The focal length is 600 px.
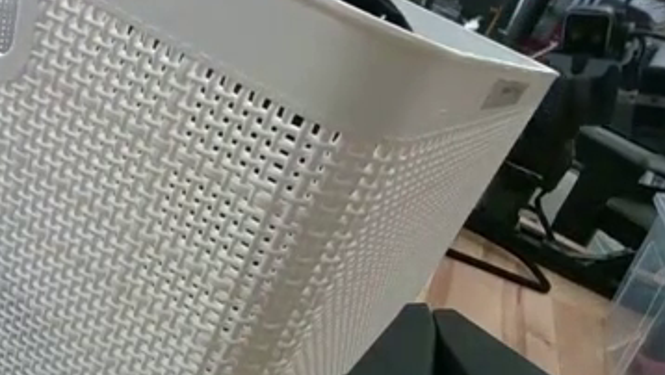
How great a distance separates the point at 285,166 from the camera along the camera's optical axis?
14.9 cm

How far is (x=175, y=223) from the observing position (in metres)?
0.165

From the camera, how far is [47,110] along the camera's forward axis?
0.167 metres

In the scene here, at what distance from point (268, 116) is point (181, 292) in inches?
2.31

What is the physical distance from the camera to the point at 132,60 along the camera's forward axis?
154mm

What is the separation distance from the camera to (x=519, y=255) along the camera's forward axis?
60.9 centimetres

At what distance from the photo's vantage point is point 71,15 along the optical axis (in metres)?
0.157

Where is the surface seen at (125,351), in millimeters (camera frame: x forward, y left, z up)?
(179, 61, -49)

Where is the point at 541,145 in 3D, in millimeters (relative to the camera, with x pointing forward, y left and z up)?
(611, -216, 43)

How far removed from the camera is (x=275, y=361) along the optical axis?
16.8cm

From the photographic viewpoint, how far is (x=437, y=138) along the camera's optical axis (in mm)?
175

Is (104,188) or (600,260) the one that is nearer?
(104,188)

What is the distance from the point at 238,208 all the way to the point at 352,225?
0.097 ft

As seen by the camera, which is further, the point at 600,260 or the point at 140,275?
the point at 600,260

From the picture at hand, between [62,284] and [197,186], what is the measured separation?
5.8cm

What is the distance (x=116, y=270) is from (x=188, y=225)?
0.029 m

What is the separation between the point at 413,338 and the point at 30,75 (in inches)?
5.14

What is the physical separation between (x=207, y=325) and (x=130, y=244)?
3.1 cm

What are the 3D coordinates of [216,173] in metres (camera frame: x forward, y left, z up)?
(0.157, 0.029, 0.003)

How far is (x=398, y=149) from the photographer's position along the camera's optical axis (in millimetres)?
152

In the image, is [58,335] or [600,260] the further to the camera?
[600,260]
